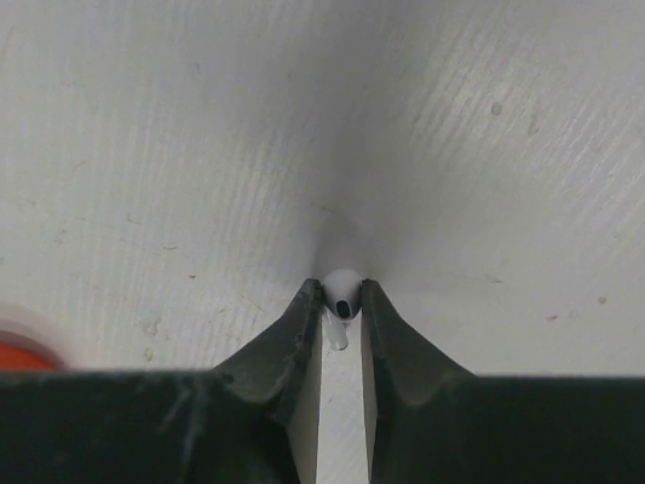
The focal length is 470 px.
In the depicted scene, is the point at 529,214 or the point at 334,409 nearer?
the point at 529,214

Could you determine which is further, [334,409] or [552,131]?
[334,409]

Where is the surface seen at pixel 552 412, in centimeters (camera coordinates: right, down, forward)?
(1.6, 1.2, 3.2)

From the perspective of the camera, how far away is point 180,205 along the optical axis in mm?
144

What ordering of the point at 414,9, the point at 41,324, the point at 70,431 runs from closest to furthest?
the point at 70,431 < the point at 414,9 < the point at 41,324

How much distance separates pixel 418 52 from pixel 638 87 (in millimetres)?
59

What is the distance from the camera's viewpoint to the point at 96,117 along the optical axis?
133 mm

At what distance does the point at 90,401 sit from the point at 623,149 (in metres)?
0.141

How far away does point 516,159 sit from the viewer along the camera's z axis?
13.0 centimetres

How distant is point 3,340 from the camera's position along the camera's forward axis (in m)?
0.175

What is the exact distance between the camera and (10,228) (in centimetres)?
15.2

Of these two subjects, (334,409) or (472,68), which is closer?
(472,68)

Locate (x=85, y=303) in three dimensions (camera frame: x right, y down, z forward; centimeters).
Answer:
(-8.1, 2.1, 16.5)

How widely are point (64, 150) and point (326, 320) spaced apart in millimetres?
94

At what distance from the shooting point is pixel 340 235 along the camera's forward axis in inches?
5.72

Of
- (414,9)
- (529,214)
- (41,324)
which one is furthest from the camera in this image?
(41,324)

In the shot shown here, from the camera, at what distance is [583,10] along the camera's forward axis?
0.110m

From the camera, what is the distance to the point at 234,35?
4.71 inches

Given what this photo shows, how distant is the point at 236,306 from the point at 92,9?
95mm

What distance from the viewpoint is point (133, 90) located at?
12.8 cm

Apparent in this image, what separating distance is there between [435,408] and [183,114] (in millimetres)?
113

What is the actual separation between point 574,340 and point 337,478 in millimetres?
114

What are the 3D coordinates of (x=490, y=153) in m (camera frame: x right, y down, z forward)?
(0.047, -0.025, 0.129)
